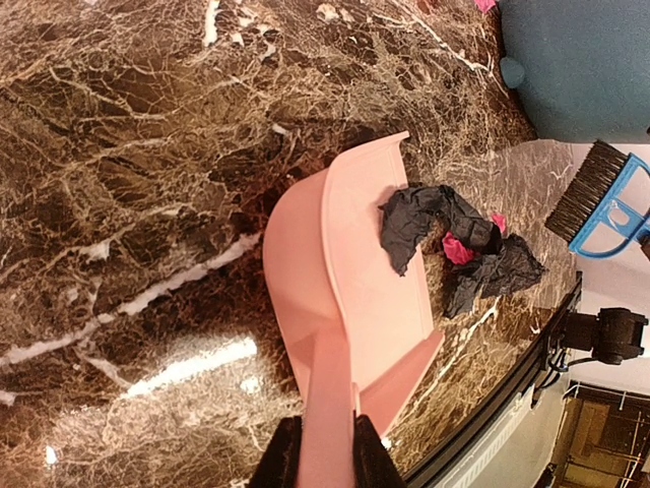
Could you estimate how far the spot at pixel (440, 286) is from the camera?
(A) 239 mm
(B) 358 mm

A

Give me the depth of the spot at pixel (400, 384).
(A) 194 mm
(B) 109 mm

A

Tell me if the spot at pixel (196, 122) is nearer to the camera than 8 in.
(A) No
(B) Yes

B

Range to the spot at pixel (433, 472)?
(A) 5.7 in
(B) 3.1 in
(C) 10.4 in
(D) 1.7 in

C

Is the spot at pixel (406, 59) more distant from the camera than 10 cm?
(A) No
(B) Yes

B

